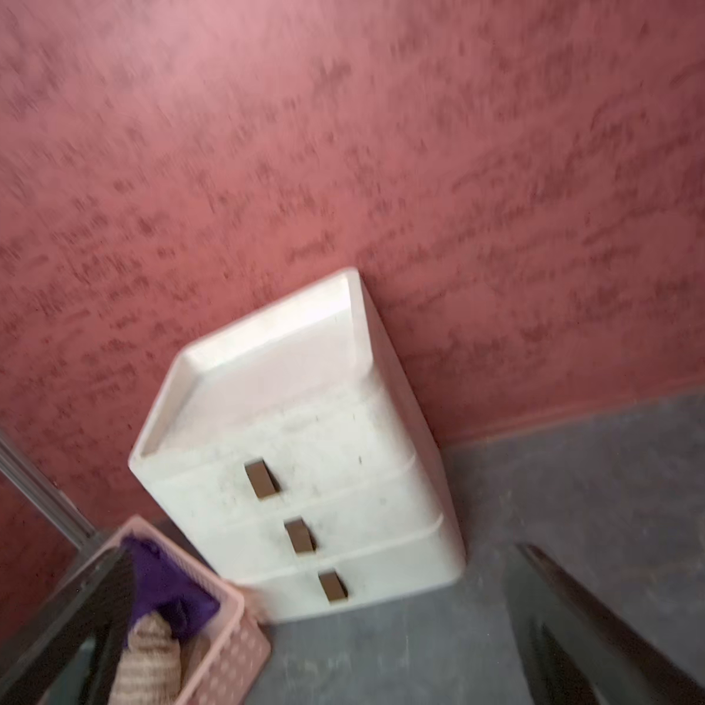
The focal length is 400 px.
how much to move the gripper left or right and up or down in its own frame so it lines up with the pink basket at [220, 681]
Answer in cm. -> 9.7 cm to the left; 38.2 cm down
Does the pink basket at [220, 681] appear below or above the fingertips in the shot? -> below
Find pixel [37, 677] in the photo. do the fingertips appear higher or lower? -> higher
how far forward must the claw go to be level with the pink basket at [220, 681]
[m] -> 0.158 m
